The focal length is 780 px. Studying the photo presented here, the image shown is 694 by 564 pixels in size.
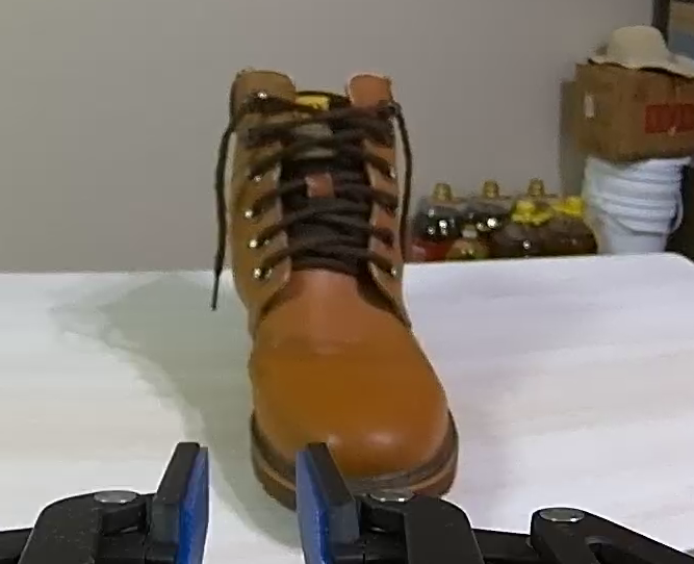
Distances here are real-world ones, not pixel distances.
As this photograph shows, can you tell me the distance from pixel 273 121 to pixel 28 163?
167.1 cm

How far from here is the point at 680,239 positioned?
2.377m

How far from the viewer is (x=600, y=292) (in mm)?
642

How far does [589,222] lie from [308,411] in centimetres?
214.3

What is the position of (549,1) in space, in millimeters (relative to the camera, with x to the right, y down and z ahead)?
(634, -839, 2229)

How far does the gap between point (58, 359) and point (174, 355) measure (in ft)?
0.253

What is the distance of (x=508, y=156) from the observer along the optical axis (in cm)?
237.2

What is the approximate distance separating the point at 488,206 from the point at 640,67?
25.10 inches

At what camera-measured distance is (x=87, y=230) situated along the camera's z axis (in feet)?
6.587

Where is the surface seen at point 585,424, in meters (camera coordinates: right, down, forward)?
(0.145, 0.086, 0.456)

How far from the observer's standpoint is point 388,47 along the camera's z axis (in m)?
2.102

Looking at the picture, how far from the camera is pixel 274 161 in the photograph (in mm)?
408

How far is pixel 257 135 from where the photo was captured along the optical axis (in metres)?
0.411

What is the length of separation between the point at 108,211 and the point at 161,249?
18.6 centimetres

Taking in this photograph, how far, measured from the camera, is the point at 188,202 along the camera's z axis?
2.075 meters

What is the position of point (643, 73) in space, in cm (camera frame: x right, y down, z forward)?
(88.9, -60.0, 214.7)

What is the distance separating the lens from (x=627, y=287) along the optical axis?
65.1 centimetres

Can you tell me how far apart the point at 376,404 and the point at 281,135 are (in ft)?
0.521
